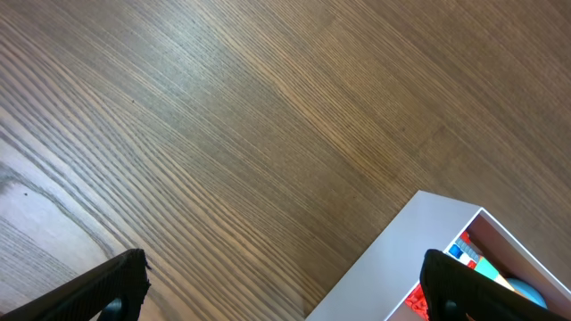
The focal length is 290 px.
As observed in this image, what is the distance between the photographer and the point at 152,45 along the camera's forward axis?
28.5 cm

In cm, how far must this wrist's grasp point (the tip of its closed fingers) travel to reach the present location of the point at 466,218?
19.7

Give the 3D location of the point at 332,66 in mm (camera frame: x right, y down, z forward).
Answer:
(48, -100, 304)

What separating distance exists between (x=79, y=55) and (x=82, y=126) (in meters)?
0.068

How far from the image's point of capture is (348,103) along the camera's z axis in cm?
30.7

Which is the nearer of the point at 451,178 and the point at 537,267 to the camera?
the point at 537,267

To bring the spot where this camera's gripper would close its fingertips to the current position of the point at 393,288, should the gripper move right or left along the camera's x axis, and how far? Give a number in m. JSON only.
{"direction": "right", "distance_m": 0.090}

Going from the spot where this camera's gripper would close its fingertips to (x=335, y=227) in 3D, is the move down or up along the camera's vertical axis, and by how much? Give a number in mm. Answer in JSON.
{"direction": "down", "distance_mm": 37}

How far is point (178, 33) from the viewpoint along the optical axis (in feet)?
0.941

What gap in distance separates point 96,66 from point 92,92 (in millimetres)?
26

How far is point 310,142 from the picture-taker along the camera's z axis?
0.305m

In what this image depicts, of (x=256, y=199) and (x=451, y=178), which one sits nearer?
(x=256, y=199)

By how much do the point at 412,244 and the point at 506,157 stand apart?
17.4 centimetres

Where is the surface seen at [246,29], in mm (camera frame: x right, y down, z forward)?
(-41, -134, 294)

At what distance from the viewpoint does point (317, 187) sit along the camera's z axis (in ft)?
1.008

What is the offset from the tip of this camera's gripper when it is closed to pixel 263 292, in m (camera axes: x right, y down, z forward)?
(-0.023, 0.106, 0.211)

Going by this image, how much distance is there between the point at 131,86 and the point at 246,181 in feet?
0.483

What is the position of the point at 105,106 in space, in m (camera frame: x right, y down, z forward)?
(-0.178, -0.054, 0.283)

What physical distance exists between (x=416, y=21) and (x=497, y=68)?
108mm

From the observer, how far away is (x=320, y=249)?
1.018 ft

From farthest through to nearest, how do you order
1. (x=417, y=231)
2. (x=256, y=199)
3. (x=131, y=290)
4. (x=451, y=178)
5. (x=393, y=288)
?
(x=451, y=178) → (x=256, y=199) → (x=417, y=231) → (x=393, y=288) → (x=131, y=290)

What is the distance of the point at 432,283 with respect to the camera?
0.292ft

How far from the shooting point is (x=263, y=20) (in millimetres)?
295

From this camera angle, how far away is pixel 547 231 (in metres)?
0.338

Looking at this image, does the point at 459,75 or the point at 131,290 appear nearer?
the point at 131,290

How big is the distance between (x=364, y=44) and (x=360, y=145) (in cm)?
10.8

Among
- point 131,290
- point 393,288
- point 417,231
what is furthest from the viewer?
point 417,231
